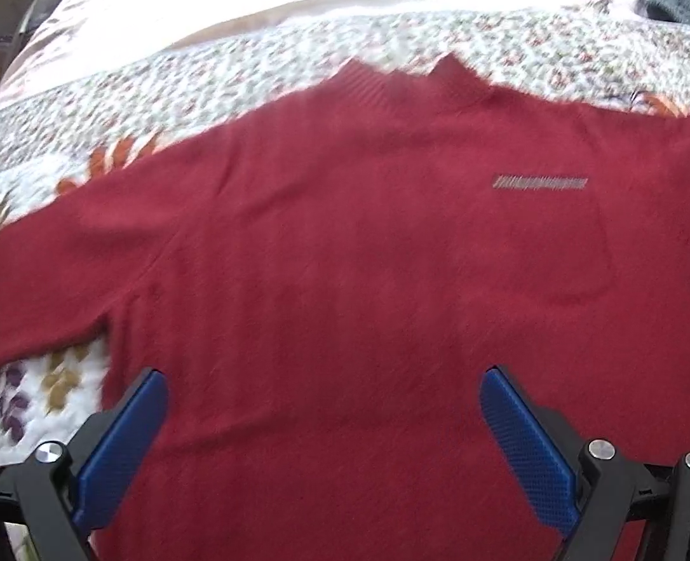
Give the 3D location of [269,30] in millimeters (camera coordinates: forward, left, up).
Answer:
(397, 90, 302)

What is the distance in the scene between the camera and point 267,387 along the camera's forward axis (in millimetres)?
227

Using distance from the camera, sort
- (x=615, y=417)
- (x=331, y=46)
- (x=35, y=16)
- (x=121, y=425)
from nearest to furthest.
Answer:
(x=121, y=425), (x=615, y=417), (x=331, y=46), (x=35, y=16)

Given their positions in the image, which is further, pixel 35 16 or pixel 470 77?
pixel 35 16

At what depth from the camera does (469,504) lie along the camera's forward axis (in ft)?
0.64

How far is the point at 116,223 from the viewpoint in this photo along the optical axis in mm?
290

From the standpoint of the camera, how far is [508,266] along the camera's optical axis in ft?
0.78

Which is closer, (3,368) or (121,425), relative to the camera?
(121,425)

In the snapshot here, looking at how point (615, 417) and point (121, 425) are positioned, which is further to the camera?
point (615, 417)

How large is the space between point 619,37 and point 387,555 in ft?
1.91

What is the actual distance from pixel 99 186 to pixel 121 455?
0.32 meters

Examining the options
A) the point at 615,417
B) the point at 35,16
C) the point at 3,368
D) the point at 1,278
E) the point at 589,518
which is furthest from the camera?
the point at 35,16

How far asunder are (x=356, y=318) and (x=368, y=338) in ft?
0.05

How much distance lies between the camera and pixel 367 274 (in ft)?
0.80

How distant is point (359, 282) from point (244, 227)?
0.301ft

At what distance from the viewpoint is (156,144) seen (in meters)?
0.34

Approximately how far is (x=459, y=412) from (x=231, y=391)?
0.452 feet

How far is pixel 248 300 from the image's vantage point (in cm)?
24.5

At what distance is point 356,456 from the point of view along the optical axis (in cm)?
21.0

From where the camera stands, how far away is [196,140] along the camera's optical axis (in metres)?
0.32

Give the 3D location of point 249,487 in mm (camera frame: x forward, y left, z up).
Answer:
(204, 55, -124)

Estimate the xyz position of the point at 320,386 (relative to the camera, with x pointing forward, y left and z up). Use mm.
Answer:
(226, 14, -63)

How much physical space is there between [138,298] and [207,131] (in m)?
0.17
